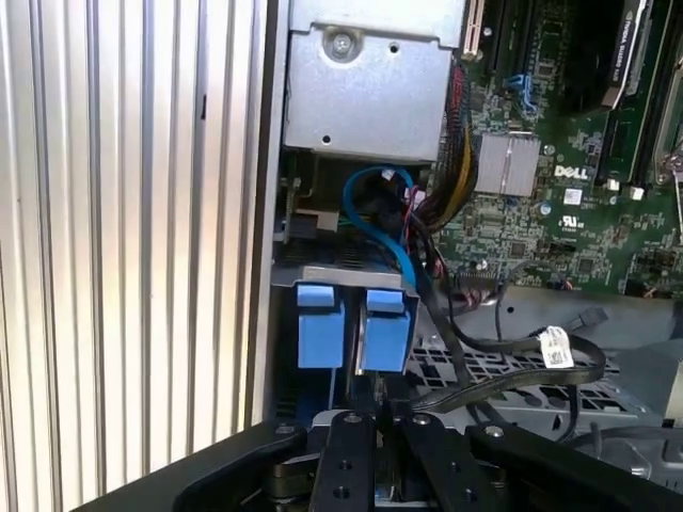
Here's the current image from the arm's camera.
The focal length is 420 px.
How far does pixel (35, 61) lie from the point of view of this shot? Measure in mm. Answer: Approximately 310 millimetres.
In three-dimensional space, how far apart are pixel (502, 365) and pixel (132, 489)? Measure in mm. Answer: approx 306 millimetres
Can you estimate how far pixel (242, 315) is from pixel (630, 117)? Measure in mm. Answer: Approximately 330 millimetres.
What distance is pixel (132, 489) from the camera at? Measure in mm. Answer: It's about 83 millimetres away.
From this vantage point, how far off is pixel (242, 315)? Measure in mm. Answer: Approximately 361 millimetres.
Work out how far pixel (50, 465) is from the camera's viewpoint. Measure in mm. Answer: 382 millimetres or so.
Does the camera see pixel (630, 117) from a shorter distance than pixel (599, 300)? Reply YES or NO. Answer: YES
What's the distance to pixel (502, 365) from the camera position? Measure in mm. Answer: Pixel (502, 365) sits about 335 millimetres away.
